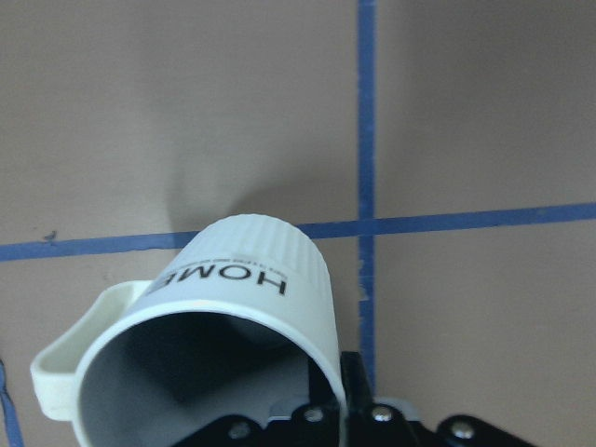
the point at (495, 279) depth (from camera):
10.9 in
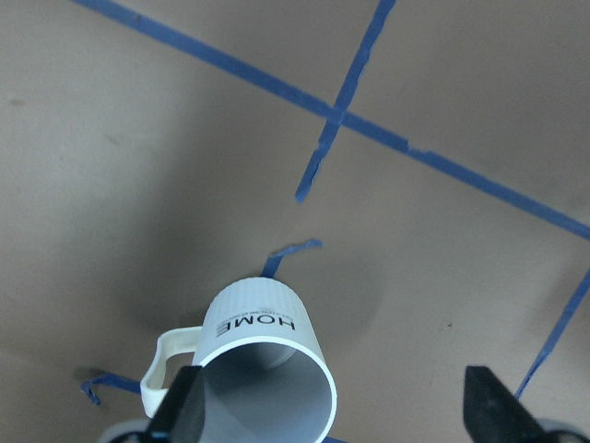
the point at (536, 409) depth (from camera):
15.9 in
